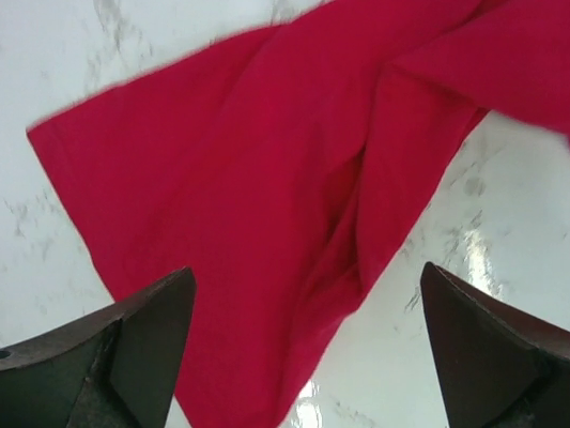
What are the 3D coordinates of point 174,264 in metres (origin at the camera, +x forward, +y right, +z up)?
(0.307, -0.079, -0.037)

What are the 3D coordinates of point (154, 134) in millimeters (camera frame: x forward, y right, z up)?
(319, -97, 59)

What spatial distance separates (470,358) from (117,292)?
28.0 cm

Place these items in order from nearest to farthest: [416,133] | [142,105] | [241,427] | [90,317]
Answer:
[90,317], [416,133], [241,427], [142,105]

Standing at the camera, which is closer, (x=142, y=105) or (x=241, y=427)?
(x=241, y=427)

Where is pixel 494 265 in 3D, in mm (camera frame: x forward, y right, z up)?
(276, 143, -35)

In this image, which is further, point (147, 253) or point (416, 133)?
point (147, 253)

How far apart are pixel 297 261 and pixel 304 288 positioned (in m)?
0.020

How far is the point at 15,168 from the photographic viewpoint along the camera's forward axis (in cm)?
34.2

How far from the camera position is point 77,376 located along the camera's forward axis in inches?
3.07

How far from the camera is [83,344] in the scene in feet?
0.277

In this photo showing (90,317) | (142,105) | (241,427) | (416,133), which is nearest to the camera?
(90,317)

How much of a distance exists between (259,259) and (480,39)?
0.203 metres

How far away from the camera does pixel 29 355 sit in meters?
0.078

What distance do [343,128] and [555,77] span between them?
0.140 metres

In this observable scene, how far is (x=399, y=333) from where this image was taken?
0.285 m

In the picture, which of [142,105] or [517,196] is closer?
[517,196]

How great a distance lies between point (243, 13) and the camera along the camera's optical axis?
0.314 m

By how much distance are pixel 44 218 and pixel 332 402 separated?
0.260 metres

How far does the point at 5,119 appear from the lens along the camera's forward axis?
0.345 m

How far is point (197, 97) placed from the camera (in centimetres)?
31.6

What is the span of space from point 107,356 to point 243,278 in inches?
8.31

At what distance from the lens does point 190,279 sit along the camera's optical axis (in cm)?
15.2
